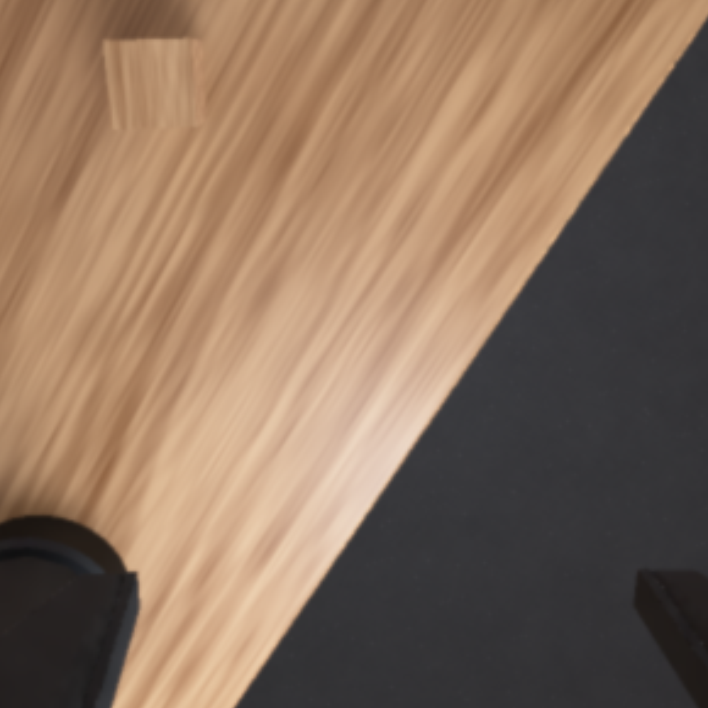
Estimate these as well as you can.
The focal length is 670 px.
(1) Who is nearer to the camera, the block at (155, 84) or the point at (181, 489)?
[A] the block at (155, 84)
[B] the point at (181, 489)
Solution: [A]
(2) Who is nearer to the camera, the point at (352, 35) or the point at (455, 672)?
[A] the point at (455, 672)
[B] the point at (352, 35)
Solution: [B]
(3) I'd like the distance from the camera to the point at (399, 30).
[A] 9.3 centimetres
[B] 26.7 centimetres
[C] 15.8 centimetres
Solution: [B]
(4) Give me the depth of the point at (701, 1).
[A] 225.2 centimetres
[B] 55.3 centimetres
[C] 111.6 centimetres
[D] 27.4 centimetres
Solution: [D]
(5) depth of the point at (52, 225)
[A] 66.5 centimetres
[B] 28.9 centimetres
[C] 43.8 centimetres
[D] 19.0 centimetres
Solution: [B]
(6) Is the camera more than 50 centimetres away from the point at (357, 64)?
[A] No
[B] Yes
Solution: [A]
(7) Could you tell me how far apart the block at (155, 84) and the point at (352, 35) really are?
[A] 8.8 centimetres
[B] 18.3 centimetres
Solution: [A]
